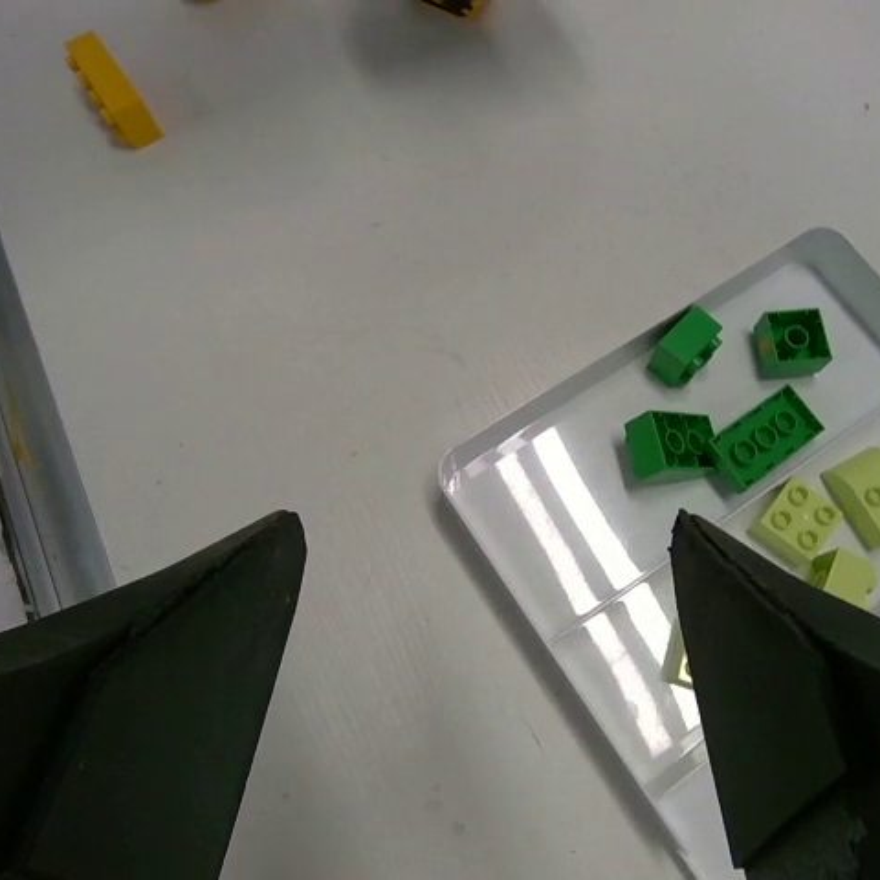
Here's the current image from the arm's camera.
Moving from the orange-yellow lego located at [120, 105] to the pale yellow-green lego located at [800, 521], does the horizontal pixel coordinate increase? Yes
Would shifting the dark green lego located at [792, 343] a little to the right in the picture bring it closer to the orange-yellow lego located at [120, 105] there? No
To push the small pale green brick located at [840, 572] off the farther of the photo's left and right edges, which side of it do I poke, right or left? Right
